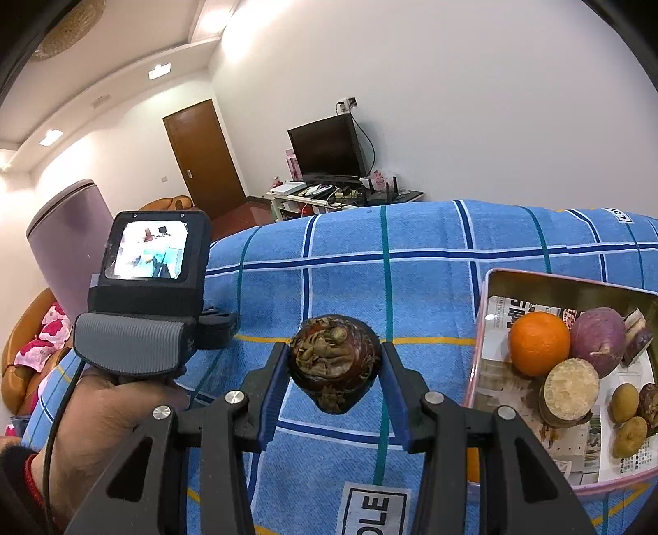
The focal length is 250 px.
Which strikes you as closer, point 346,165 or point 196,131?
point 346,165

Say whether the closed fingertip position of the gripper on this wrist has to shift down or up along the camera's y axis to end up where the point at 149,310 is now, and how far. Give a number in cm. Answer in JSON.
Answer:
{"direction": "up", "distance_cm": 2.0}

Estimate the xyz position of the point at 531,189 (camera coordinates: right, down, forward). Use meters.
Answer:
(0.909, -0.429, 0.824)

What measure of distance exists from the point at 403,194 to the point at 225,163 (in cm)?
356.1

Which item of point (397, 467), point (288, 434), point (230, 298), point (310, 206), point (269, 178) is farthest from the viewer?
point (269, 178)

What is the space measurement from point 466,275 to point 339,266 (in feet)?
0.38

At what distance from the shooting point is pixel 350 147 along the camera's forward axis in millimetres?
1464

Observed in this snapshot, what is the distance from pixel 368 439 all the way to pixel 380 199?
132.7 centimetres

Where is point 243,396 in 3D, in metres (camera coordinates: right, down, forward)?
(-0.030, 0.038, 0.076)

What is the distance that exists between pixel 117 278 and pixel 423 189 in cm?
153.0

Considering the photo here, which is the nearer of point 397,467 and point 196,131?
point 397,467

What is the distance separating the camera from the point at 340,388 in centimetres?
9.9

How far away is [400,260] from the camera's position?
219 millimetres

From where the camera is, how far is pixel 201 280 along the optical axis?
14.9 cm

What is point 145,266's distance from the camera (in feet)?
0.44

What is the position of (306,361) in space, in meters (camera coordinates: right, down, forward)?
(-0.011, 0.033, 0.104)

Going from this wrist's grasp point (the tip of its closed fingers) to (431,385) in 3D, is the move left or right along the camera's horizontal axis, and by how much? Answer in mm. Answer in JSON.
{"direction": "right", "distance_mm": 67}

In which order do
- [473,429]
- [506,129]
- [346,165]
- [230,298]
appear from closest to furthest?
[473,429] → [230,298] → [506,129] → [346,165]

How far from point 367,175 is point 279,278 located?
1.53 metres

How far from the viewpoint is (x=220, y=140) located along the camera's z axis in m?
3.48

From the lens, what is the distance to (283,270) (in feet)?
0.84

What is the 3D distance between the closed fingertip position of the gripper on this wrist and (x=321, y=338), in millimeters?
27

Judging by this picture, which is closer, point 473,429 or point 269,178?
point 473,429

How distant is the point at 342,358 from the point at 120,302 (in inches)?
5.55

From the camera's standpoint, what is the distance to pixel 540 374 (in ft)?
0.37

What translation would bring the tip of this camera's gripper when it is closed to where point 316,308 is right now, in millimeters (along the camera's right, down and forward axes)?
(-15, -13, 108)

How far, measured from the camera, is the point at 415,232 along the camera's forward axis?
0.22 metres
